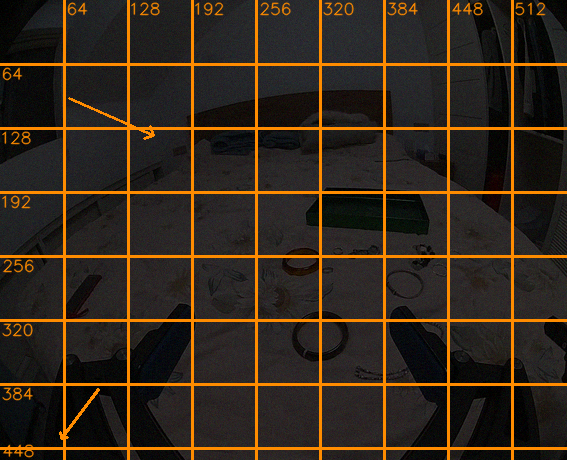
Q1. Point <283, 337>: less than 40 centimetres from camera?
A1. yep

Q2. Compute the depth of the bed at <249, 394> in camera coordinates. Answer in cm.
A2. ~21.4 centimetres

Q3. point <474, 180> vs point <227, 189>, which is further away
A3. point <474, 180>

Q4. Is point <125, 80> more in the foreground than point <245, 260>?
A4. nope

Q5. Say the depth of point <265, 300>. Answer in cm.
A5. ~35.1 centimetres

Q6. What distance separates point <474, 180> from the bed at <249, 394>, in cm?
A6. ~184.9 centimetres

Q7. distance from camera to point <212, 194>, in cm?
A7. ~94.4 centimetres

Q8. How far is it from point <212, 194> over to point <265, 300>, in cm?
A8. ~70.4 centimetres

